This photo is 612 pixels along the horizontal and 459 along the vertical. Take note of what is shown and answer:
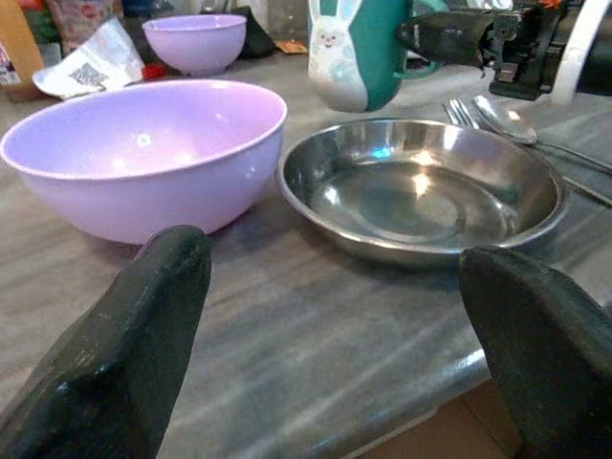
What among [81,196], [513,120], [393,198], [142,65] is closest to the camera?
[81,196]

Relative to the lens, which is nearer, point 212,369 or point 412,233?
point 212,369

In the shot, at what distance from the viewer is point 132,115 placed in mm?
261

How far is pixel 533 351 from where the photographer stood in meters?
0.071

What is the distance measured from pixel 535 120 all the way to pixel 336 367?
0.335m

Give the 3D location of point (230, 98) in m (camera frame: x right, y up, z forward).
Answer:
(-0.051, 0.087, 0.256)

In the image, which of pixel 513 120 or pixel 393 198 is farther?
pixel 513 120

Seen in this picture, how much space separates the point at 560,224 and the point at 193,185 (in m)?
0.209

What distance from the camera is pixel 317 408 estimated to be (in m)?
0.144

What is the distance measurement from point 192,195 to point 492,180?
186 mm

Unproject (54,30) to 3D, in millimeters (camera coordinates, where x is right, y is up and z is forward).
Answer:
(-320, 251, 486)

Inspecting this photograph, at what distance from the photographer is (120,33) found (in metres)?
0.520

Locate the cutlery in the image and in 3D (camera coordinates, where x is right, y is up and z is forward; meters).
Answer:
[497,114], at (0.160, 0.098, 0.329)

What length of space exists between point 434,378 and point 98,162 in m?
0.223

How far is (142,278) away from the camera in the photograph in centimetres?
7.0

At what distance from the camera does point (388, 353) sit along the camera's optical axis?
162mm

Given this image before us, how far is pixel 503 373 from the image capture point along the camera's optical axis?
81mm

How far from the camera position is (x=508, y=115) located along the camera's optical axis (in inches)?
12.92
